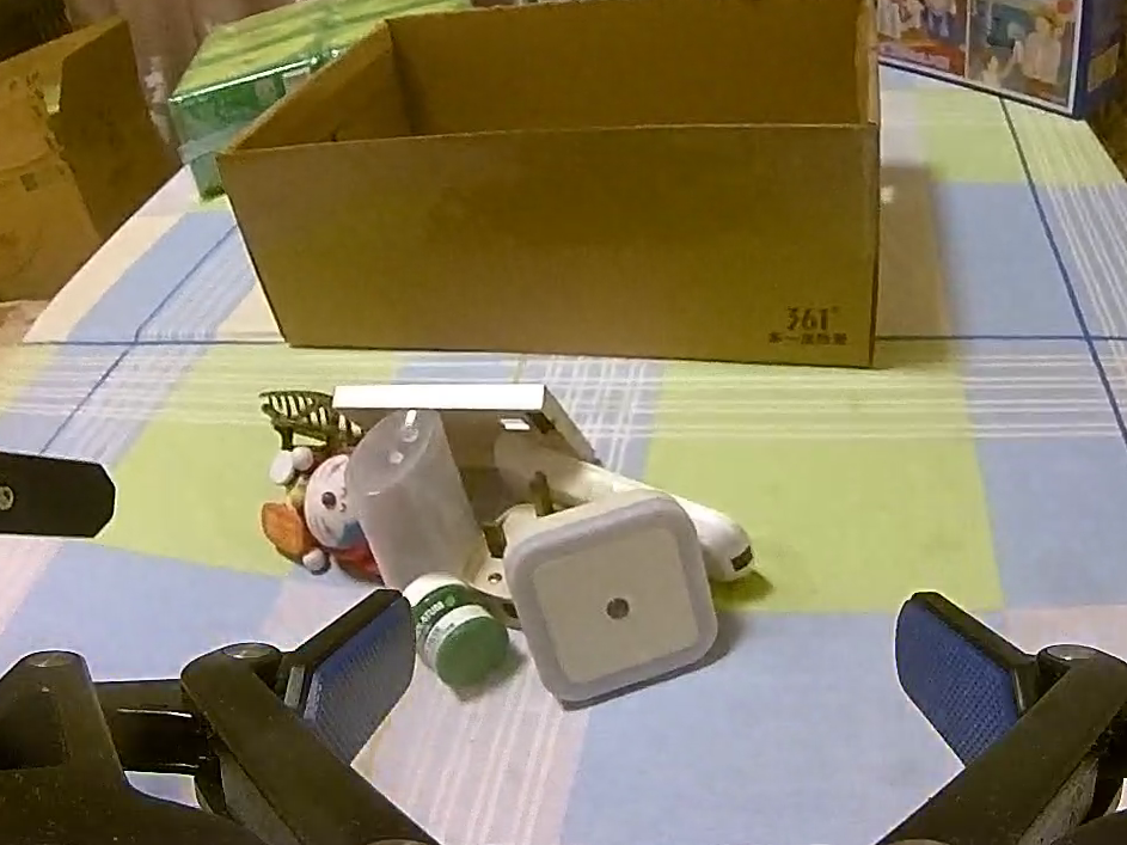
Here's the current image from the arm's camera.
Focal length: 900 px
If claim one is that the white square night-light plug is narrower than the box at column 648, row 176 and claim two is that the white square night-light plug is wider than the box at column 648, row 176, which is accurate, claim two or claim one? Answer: claim one
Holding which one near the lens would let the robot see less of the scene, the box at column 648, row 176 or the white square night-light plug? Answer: the box
